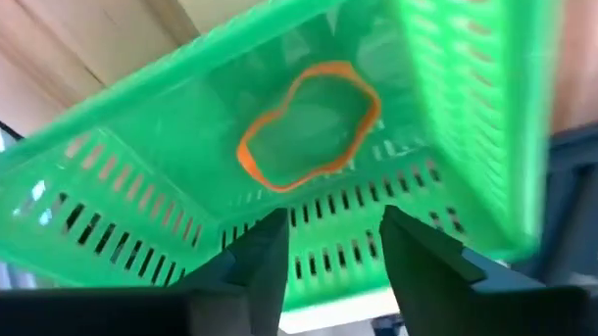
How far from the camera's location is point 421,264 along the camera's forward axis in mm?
75

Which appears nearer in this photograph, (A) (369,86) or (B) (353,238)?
(A) (369,86)

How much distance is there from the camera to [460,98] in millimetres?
95

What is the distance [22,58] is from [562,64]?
20.1 cm

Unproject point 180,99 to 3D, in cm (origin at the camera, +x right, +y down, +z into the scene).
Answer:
(-4.5, -2.7, 12.4)

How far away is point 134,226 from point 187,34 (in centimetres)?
8.3

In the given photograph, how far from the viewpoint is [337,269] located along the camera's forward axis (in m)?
0.140

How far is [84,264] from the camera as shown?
116 mm

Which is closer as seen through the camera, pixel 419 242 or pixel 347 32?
pixel 419 242

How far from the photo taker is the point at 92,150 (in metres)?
0.127

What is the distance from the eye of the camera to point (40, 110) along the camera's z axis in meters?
0.129

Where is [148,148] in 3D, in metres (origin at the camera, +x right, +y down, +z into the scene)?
(-0.065, -0.009, 0.140)

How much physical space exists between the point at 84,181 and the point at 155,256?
0.143ft

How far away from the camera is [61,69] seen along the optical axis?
117mm

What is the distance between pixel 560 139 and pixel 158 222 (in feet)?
0.624

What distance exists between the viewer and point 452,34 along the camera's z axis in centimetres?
8.0

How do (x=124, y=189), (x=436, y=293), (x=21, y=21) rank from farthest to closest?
(x=124, y=189)
(x=21, y=21)
(x=436, y=293)

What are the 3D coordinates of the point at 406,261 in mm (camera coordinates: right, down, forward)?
(28, 24, 83)

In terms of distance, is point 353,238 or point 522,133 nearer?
point 522,133

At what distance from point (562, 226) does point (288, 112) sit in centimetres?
11.9

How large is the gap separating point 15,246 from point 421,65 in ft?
0.473

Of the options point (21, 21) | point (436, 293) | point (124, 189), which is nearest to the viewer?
point (436, 293)

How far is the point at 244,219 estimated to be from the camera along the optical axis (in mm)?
172
